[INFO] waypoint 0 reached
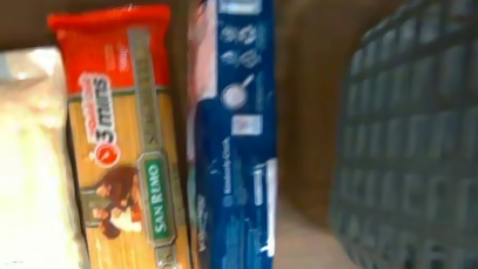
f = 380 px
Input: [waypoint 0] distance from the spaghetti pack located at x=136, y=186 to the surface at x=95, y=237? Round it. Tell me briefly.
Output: Approximately 5 centimetres.
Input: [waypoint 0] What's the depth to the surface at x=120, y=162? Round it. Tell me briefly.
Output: The depth is 30 centimetres.
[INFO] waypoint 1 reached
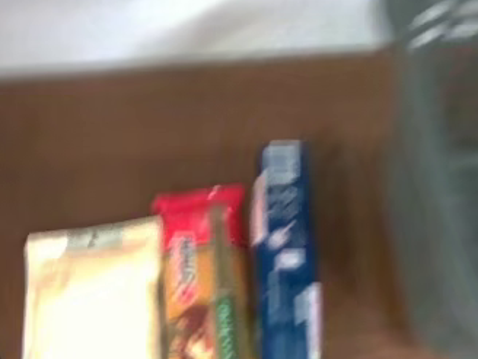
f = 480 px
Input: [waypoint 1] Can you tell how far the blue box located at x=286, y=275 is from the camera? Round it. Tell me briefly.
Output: Approximately 44 centimetres.
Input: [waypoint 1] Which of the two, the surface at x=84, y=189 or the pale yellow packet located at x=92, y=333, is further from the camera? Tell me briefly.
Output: The surface at x=84, y=189 is further away.
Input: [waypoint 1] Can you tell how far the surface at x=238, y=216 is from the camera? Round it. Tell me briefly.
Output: The camera is 54 centimetres from the surface at x=238, y=216.
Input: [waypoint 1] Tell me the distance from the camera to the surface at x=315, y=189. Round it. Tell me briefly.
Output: I'd estimate 56 centimetres.
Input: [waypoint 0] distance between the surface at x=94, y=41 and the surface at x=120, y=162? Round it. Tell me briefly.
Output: It's about 10 centimetres.
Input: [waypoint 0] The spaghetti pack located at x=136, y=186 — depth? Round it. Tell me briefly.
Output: 30 centimetres from the camera.
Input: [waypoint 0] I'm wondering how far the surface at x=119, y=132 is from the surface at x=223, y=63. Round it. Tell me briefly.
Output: 10 centimetres
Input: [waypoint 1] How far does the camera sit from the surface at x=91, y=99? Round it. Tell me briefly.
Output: The camera is 66 centimetres from the surface at x=91, y=99.
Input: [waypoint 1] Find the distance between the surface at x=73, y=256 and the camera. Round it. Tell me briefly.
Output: The camera is 53 centimetres from the surface at x=73, y=256.
